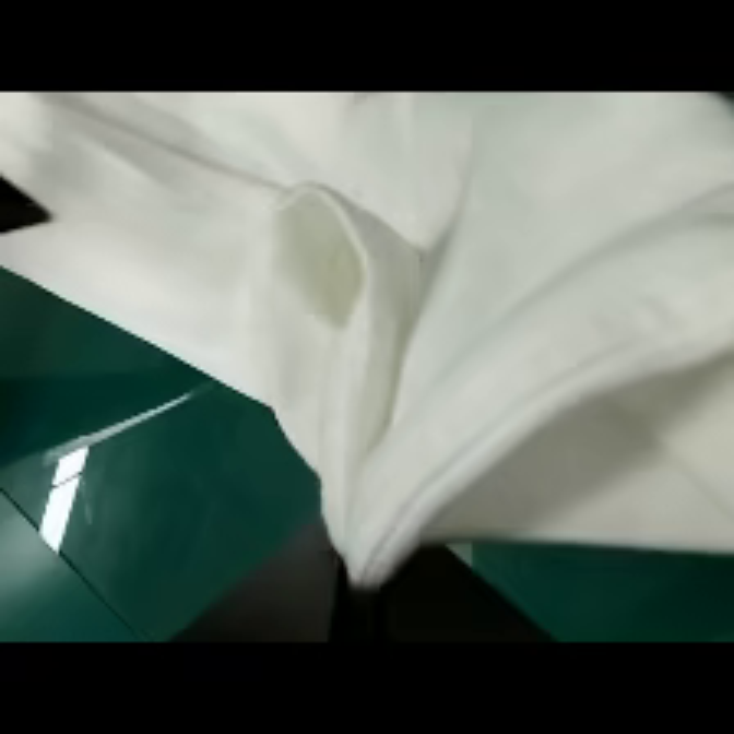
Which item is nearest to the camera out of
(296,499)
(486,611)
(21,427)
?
(486,611)

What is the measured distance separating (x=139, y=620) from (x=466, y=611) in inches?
19.46

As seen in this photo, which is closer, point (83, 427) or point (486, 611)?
point (486, 611)

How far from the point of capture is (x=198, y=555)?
0.509 meters

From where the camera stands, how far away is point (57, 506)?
604 mm

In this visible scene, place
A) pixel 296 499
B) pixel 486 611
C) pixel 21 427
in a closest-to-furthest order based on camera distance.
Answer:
pixel 486 611 < pixel 296 499 < pixel 21 427

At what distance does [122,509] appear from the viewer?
21.75 inches

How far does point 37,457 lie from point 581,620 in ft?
1.437

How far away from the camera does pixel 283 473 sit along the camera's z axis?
44.6 cm

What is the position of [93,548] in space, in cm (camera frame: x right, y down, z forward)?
(-17.5, 11.0, 58.5)

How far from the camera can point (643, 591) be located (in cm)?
32.6

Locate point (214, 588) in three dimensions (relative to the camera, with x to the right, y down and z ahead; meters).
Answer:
(-0.070, 0.121, 0.504)

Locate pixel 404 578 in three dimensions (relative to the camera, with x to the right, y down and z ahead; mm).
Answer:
(14, 28, 124)

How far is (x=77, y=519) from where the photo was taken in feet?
1.940

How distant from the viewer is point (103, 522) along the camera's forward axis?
570 mm

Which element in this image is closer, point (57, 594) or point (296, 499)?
point (296, 499)

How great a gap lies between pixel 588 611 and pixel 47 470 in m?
0.430

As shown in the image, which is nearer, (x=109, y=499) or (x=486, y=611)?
(x=486, y=611)

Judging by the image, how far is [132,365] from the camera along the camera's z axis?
0.513 m

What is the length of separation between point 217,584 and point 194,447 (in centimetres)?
9.4

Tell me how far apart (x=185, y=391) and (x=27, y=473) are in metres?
0.215

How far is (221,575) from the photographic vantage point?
49.8 cm

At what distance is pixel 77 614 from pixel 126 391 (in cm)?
21.0
